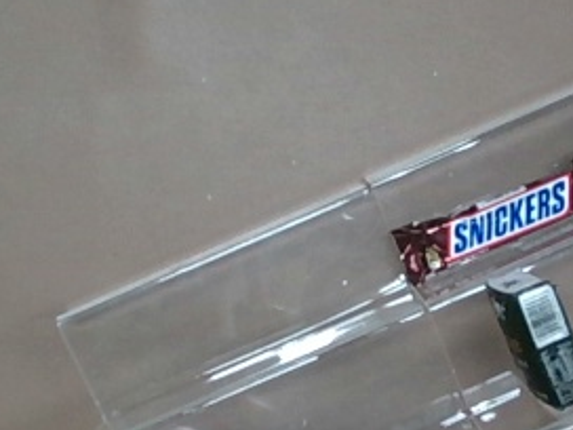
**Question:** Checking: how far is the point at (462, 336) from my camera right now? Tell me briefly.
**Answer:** Maybe 58.0 cm.

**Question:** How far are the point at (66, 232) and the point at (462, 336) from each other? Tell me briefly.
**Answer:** I get 28.2 cm.

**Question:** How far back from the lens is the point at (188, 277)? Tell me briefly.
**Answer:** It's 57.6 cm away.

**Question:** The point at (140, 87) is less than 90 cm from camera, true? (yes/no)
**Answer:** Yes

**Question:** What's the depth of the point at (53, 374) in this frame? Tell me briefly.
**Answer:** The point at (53, 374) sits about 58.3 cm away.

